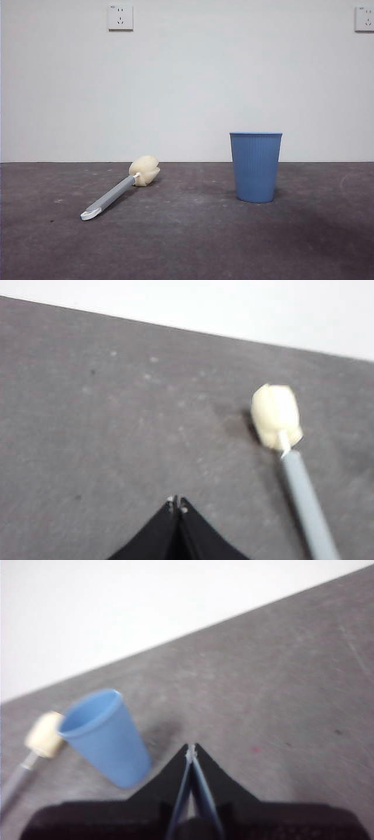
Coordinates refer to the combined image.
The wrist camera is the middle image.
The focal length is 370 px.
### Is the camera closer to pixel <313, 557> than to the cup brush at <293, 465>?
yes

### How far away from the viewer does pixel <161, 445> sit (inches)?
around 15.4 inches

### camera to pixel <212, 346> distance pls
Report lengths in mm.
around 724 millimetres

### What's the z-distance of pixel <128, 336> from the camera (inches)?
around 26.1 inches

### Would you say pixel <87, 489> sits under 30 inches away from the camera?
yes

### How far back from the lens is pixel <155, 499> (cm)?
around 31.8 centimetres

